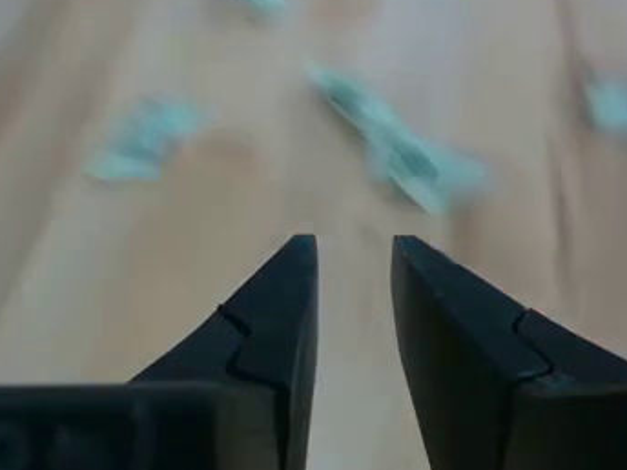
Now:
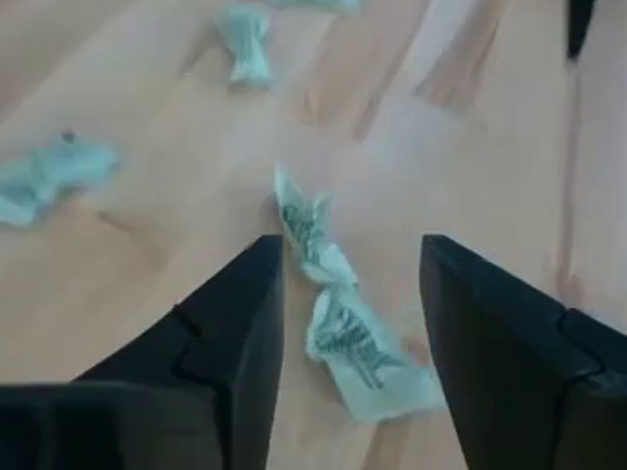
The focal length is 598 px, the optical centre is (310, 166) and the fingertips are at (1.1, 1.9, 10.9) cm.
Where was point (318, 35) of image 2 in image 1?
out of view
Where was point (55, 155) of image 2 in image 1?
[150, 119]
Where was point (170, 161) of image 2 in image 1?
[233, 93]
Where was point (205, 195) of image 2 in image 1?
[268, 109]
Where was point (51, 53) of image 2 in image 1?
[114, 51]
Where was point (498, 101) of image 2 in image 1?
out of view
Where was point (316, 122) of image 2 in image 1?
[331, 21]
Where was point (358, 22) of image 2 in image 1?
out of view
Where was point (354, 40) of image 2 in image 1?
out of view
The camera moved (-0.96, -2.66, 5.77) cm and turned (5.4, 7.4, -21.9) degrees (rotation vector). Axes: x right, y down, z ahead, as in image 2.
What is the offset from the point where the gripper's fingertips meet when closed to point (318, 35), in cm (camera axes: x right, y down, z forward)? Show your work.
In image 1: out of view, so can't triangulate
Depth by eye ≈ 31.4 cm
Right of the camera = (x - centre x) × depth / focal length = (318 - 310) × 31.4 / 598 = 0.4 cm
Down from the camera = (y - centre y) × depth / focal length = (35 - 166) × 31.4 / 598 = -6.9 cm
From the fingertips = (right, down, depth) - fingertips = (0.4, -6.9, 31.4) - (1.1, 1.9, 10.9) = (-0.7, -8.8, 20.5) cm
Between the fingers? no
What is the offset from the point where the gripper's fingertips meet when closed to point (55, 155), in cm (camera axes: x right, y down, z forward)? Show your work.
In image 1: (150, 119)
Lens distortion: small
With the camera's turn undone = (150, 119) rotated by (-5.4, -7.4, 21.9) degrees = (87, 100)
Parallax in y = 100 - 155 = -55 px
Pixels from centre = 100 - 166 = -66 px
Depth = (focal length × move down - pixels from centre × move ahead) / parallax = (598 × (-2.66) - (-66) × 5.77) / (-55) = (-1590.68 - (-380.82)) / (-55) = -1209.86 / (-55) = 22.0 cm
Right of the camera = (x - centre x) × depth / focal length = (55 - 310) × 22.0 / 598 = -9.4 cm
Down from the camera = (y - centre y) × depth / focal length = (155 - 166) × 22.0 / 598 = -0.4 cm
From the fingertips = (right, down, depth) - fingertips = (-9.4, -0.4, 22.0) - (1.1, 1.9, 10.9) = (-10.5, -2.3, 11.1) cm
Between the fingers? no
